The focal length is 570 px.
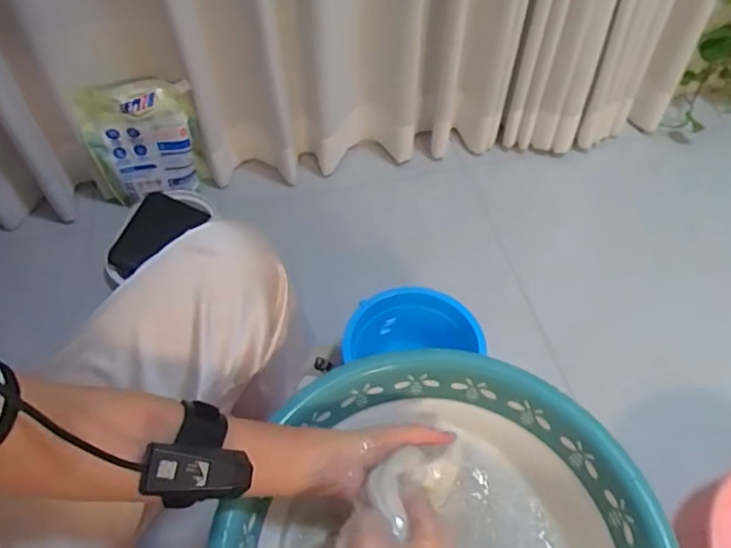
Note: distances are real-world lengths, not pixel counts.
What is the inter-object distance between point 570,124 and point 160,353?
3.383 ft

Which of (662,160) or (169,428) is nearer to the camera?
(169,428)

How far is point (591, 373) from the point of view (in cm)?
114.5

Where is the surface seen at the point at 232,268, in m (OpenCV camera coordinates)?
(-0.119, -0.005, 0.514)

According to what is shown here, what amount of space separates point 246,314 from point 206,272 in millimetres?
52

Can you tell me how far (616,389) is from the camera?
43.90 inches

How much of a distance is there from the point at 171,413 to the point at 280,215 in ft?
2.471

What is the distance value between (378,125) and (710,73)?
0.803 meters

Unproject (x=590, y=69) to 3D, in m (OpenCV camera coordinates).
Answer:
(0.454, -0.413, 1.160)

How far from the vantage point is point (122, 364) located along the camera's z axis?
49.4 centimetres

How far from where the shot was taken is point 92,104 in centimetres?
102.4

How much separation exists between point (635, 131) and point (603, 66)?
284 mm

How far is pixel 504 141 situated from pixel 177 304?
3.218 ft

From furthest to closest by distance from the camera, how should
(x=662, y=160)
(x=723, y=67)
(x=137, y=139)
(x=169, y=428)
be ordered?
(x=723, y=67)
(x=662, y=160)
(x=137, y=139)
(x=169, y=428)

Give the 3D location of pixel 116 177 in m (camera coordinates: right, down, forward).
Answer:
(-0.494, -0.192, 1.139)

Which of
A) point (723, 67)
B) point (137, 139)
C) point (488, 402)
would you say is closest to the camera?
point (488, 402)

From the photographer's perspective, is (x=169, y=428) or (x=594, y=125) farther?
(x=594, y=125)

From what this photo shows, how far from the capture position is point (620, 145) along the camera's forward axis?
4.241 ft

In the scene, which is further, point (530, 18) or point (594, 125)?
point (594, 125)

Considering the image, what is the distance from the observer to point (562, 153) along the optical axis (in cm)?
128.0

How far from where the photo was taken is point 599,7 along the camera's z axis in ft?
3.591

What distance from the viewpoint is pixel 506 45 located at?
118.2 centimetres

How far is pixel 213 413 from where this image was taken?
44.7 cm
